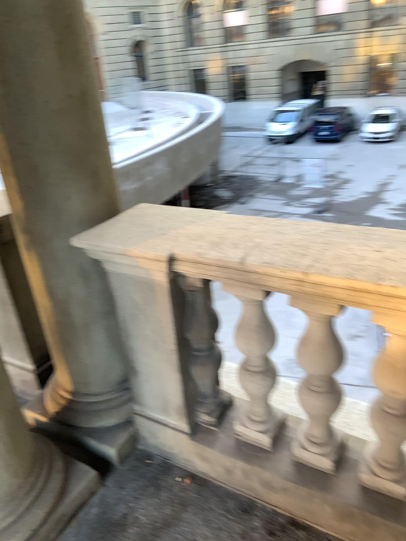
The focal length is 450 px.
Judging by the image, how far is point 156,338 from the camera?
5.28 ft

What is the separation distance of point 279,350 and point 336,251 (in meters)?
0.74

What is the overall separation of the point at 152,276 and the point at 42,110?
646 mm

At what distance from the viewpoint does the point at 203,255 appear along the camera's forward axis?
1298mm

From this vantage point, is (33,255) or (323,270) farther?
(33,255)

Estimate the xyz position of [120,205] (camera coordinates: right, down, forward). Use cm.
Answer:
(-39, -29, 216)

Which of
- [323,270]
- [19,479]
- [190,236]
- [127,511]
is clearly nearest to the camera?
[323,270]

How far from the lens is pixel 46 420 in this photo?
2.00 m

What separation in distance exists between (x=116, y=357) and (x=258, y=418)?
0.65m

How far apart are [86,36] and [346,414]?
5.84ft

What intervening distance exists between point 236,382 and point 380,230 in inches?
29.6

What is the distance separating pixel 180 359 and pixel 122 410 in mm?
500

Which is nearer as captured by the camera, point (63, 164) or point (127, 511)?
point (63, 164)

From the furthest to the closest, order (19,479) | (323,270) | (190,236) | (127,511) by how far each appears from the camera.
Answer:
(127,511), (19,479), (190,236), (323,270)

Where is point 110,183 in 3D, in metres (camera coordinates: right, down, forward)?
(-0.35, -0.31, 1.72)

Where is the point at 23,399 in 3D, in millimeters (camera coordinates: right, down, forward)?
(-875, 660, 2197)

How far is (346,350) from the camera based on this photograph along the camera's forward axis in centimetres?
134

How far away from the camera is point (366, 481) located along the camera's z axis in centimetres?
143

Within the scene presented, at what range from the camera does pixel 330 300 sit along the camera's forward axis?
4.04 ft

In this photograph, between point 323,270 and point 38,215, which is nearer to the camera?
point 323,270

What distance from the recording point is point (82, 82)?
151 cm

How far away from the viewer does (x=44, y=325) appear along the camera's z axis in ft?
6.27

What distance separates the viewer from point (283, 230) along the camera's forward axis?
1.35m
